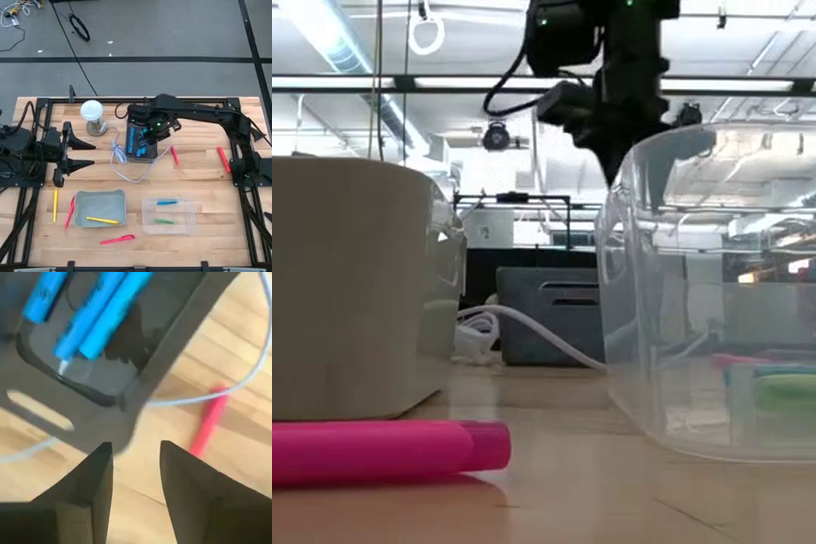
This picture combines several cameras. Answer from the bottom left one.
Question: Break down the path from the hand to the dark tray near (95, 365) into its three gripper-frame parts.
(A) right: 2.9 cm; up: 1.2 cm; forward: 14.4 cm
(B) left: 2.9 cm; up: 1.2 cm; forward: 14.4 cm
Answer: (B) left: 2.9 cm; up: 1.2 cm; forward: 14.4 cm

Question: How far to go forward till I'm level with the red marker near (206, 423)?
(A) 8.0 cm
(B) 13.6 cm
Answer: (B) 13.6 cm

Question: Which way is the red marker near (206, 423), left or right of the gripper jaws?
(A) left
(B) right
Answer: (B) right

